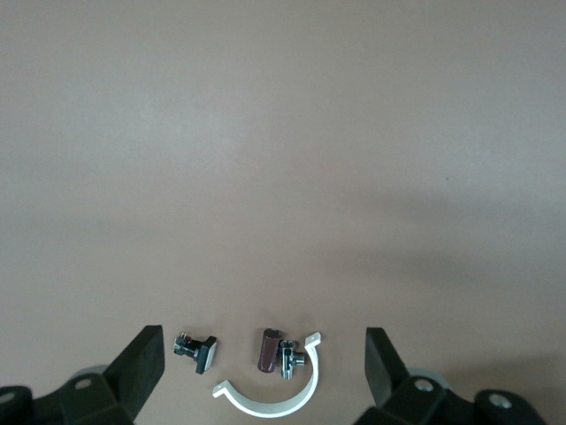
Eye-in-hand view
[request] Can you tell if the spot at pixel (287, 265) is more than 0.7 m away from the camera?
[reply] no
[request] Give me the range from the camera to the spot at pixel (527, 52).
[reply] 0.470 m
[request] Depth to the spot at pixel (493, 358), please.
[reply] 0.539 m
